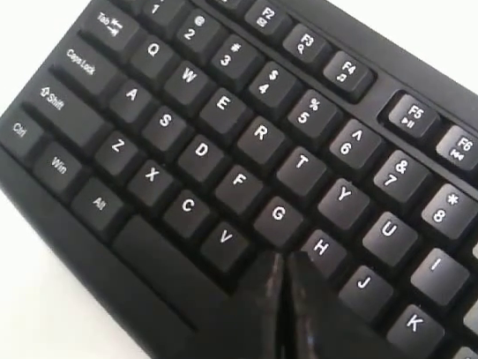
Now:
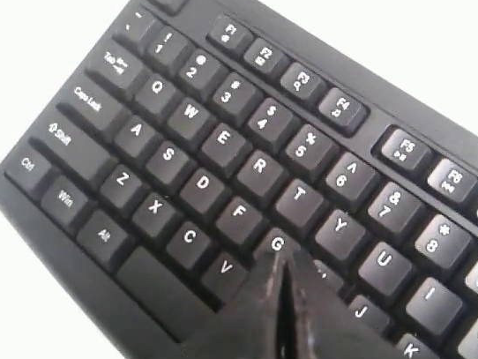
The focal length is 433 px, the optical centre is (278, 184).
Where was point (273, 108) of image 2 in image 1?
[275, 72]
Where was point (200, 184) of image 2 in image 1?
[199, 152]
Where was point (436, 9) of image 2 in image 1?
out of view
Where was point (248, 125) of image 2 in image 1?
[248, 90]
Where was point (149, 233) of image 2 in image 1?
[145, 201]
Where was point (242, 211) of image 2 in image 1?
[242, 179]
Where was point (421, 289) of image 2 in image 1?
[426, 260]
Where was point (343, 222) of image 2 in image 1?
[347, 191]
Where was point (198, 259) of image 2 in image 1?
[197, 229]
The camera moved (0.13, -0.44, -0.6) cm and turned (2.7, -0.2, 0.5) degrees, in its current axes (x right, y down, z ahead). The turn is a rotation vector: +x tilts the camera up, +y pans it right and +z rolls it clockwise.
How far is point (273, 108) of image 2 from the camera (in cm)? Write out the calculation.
Same point in image 1: (275, 72)
Lens distortion: small
Without the rotation = (275, 72) rotated by (-2.7, 0.2, -0.5) degrees = (276, 94)
Shift in y = 94 − 108 = -14 px
Pixels from centre = 94 − 184 = -90 px
Depth = (focal length × move down − pixels from centre × move ahead) / shift = (433 × (-0.44) − (-90) × (-0.6)) / (-14) = (-190.52 − 54) / (-14) = -244.52 / (-14) = 17.5 cm
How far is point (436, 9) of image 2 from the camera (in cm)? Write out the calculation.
Same point in image 1: out of view, so can't triangulate
Estimated depth ≈ 19.1 cm
